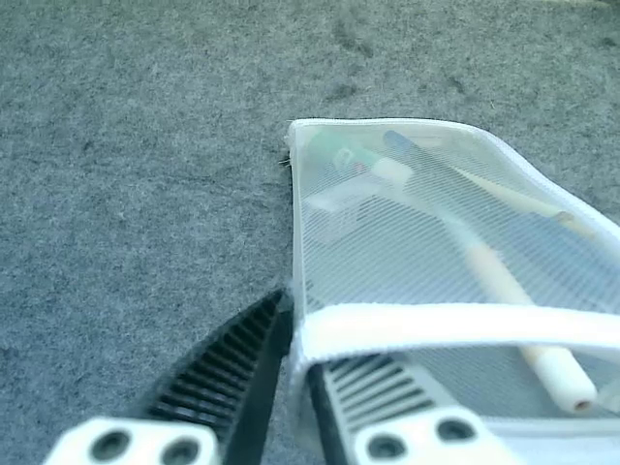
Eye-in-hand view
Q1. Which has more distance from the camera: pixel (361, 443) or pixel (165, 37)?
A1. Pixel (165, 37)

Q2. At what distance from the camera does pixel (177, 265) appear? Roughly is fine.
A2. 269 mm

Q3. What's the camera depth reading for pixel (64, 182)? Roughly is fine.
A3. 289 mm

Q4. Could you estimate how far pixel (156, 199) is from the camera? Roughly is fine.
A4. 281 mm

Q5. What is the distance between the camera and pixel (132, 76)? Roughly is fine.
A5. 305 mm

